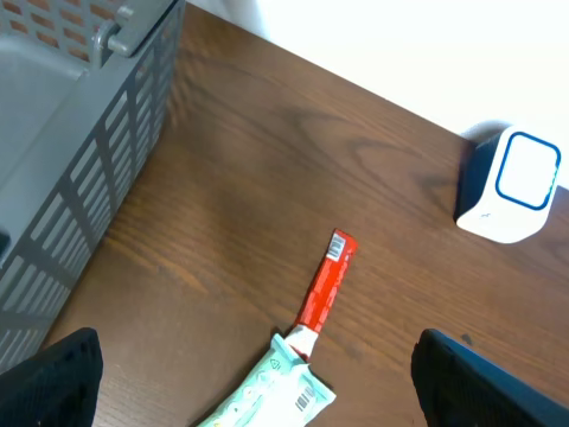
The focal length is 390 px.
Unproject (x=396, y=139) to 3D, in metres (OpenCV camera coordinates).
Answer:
(0.153, -0.102, 0.544)

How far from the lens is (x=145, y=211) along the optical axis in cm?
41.6

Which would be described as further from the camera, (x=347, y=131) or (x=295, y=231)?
(x=347, y=131)

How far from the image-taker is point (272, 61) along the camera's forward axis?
0.533m

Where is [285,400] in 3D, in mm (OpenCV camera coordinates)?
(0, 179, 368)

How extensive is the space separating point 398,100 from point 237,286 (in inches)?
13.85

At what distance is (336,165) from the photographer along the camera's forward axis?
50.4 cm

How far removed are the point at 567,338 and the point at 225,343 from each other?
43.4 cm

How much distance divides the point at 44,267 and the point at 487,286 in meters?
0.495

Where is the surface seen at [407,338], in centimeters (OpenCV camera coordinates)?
(14.0, 14.3, 45.2)

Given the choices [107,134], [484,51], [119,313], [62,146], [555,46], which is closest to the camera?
[62,146]

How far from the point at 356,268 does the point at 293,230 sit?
0.285 ft

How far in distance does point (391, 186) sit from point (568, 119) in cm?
22.5

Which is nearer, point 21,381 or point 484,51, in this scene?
point 21,381

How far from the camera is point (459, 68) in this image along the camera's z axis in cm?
48.7

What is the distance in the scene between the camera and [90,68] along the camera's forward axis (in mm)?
156

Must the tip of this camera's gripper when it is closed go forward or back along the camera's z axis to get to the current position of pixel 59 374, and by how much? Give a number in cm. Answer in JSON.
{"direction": "back", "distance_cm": 1.8}

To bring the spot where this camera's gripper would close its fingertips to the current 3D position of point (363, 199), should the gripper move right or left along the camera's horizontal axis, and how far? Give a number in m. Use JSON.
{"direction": "right", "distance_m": 0.107}

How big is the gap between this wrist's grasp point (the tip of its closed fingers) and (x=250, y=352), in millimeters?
325

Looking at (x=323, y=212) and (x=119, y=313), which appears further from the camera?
(x=323, y=212)

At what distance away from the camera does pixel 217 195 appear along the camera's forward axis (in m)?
0.446

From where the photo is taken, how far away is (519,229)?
494 mm

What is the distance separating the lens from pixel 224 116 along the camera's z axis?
48.3 cm

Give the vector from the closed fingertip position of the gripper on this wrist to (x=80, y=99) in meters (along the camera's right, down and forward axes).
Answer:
(-0.074, -0.080, 0.054)

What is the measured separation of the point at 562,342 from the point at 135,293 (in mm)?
522

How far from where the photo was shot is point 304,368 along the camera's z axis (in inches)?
15.29

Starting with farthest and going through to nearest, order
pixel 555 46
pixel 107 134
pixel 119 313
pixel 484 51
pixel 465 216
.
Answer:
pixel 465 216 → pixel 484 51 → pixel 555 46 → pixel 119 313 → pixel 107 134
